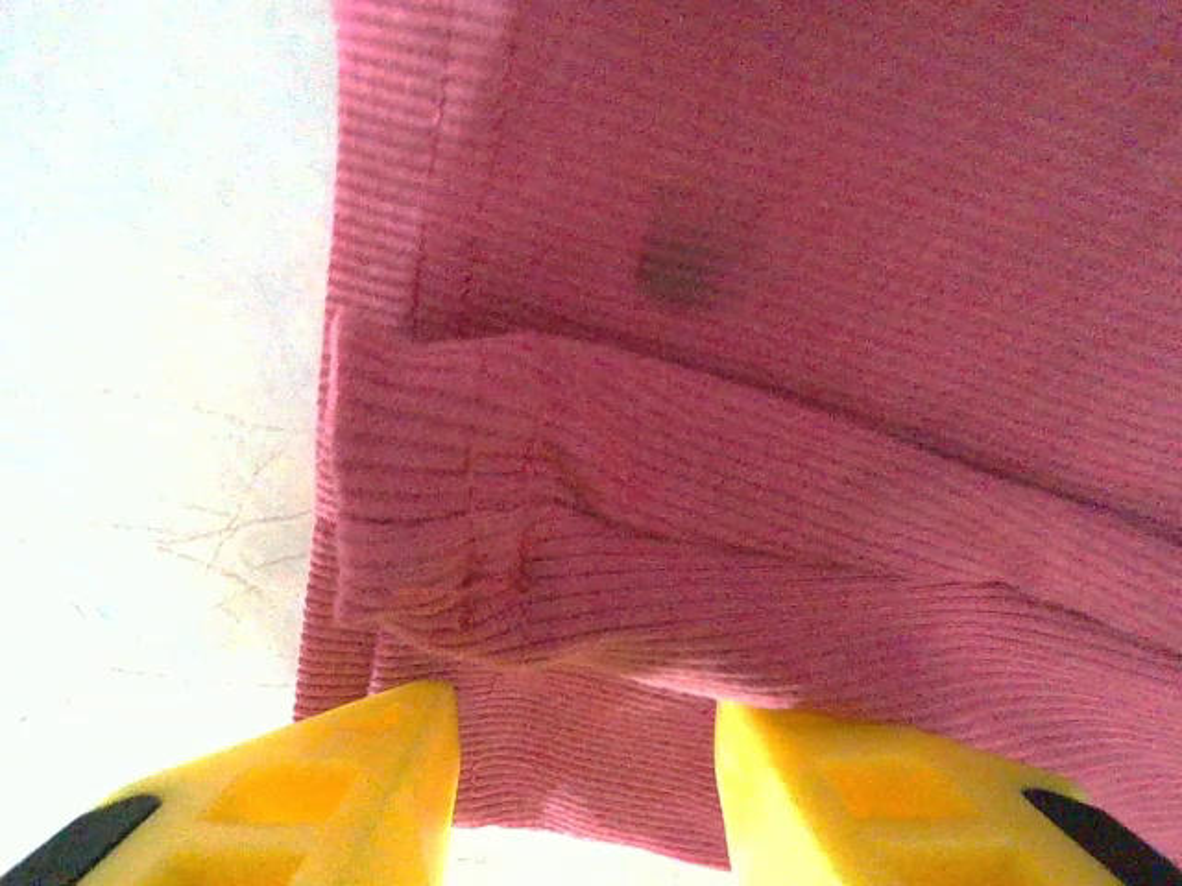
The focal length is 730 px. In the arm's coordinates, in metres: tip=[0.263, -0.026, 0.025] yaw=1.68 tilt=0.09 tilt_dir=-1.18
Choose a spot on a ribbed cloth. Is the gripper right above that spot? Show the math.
Ribbed cloth: at (752, 373)
Spot straight below the gripper: (587, 704)
Offset right in the image ~ 0.017 m
Offset up in the image ~ 0.046 m
Image right, in the arm's axes = (cos(yaw), sin(yaw)) = (cos(1.68), sin(1.68)) = (-0.109, 0.994)
Image up, in the arm's axes = (-sin(yaw), cos(yaw)) = (-0.994, -0.109)
Move = offset right * image right + offset up * image up = 0.017 * (-0.109, 0.994) + 0.046 * (-0.994, -0.109) = (-0.048, 0.012) m
Goal = tip + move = (0.263, -0.026) + (-0.048, 0.012) = (0.215, -0.014) m
Distance to move = sqrt((-0.048)**2 + 0.012**2) = 0.049 m
Lined up (within 0.02 m)? 0.049 >= 0.02, so no
